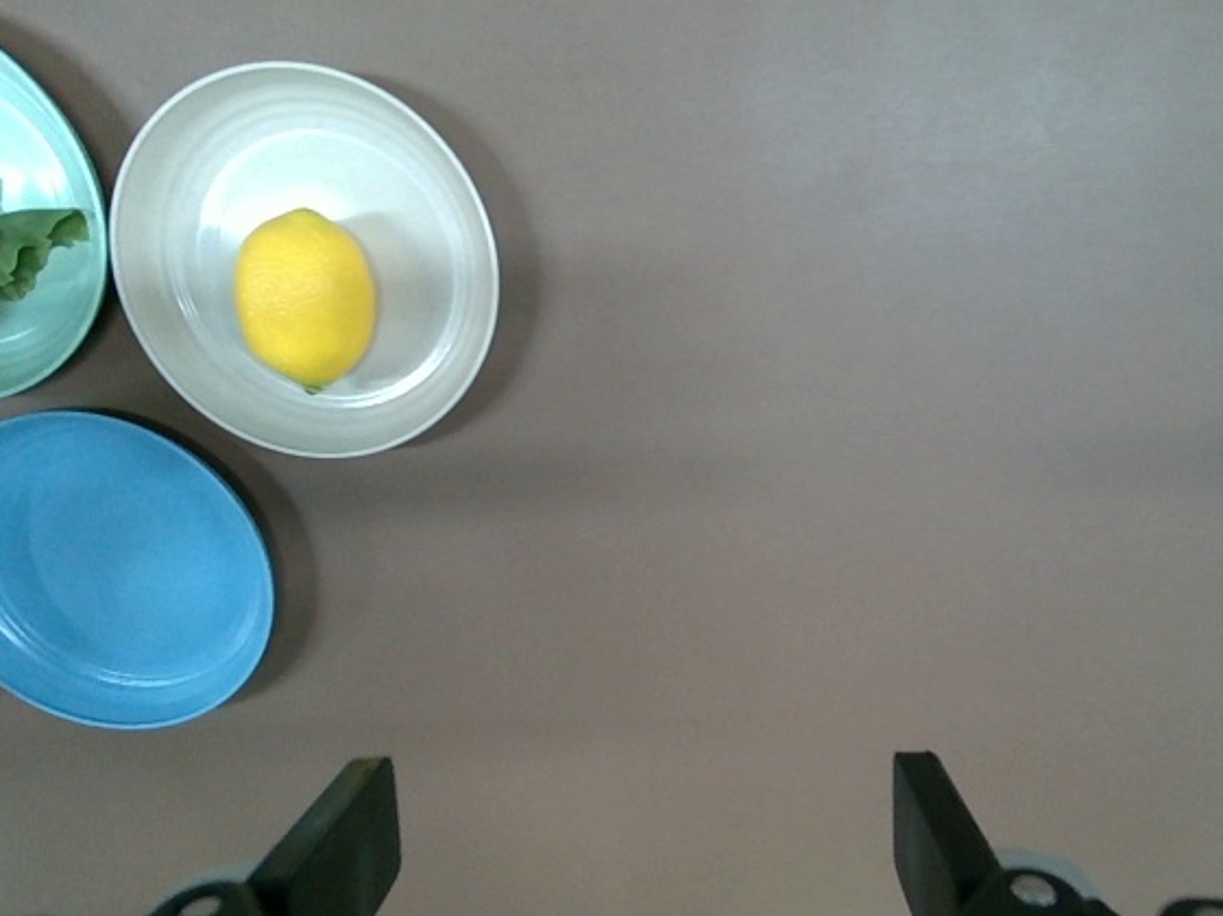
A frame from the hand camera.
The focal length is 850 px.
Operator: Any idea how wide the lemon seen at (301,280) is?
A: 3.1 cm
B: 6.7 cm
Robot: B
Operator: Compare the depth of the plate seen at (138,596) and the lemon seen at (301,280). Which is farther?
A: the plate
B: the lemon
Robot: A
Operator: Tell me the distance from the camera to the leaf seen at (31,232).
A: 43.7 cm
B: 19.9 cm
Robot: A
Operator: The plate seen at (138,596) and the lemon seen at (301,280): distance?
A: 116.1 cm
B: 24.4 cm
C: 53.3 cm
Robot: B
